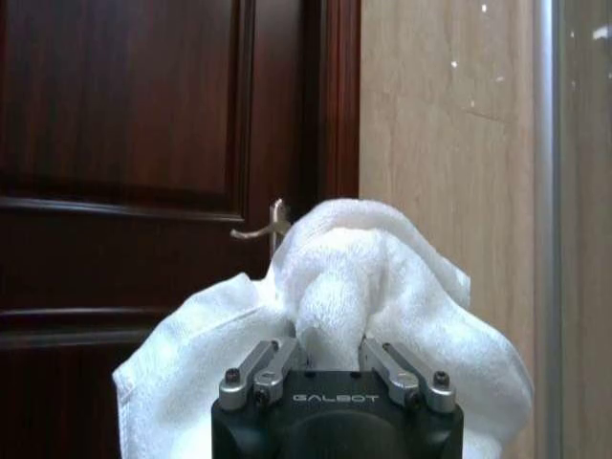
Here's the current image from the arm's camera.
When the surface at (490, 400) and the surface at (38, 266) are compared by camera distance, the farther is the surface at (38, 266).
Between the surface at (490, 400) and the surface at (270, 103), the distance is 58.1 cm.
By my estimate, the surface at (295, 80) is 68.5 cm from the camera.
The segment joining the surface at (38, 266) and the surface at (340, 83) has a length of 59.5 cm.
